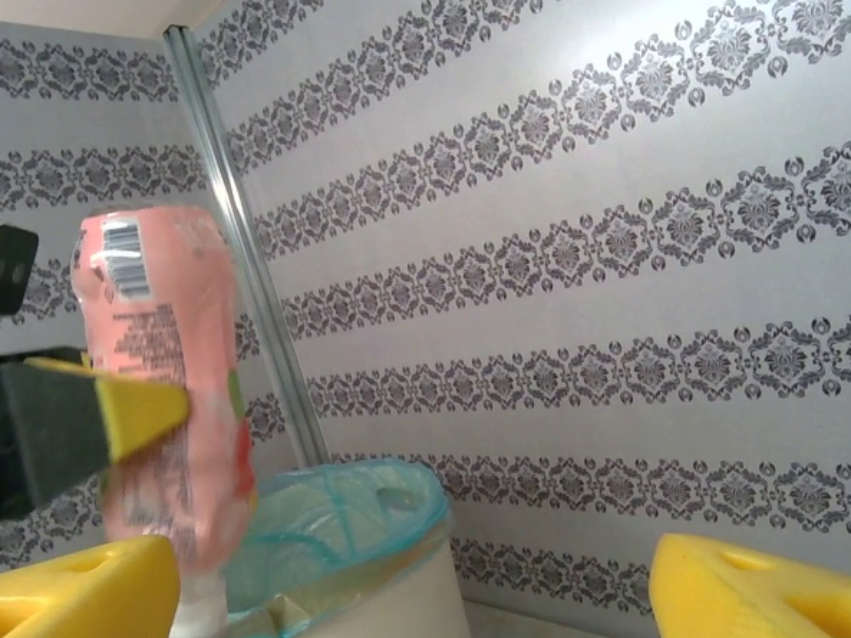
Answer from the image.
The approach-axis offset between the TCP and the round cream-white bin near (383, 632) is 23 centimeters.
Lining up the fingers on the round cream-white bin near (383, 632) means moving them 2 centimeters to the left and 32 centimeters down.
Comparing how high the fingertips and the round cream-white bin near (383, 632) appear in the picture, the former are higher.
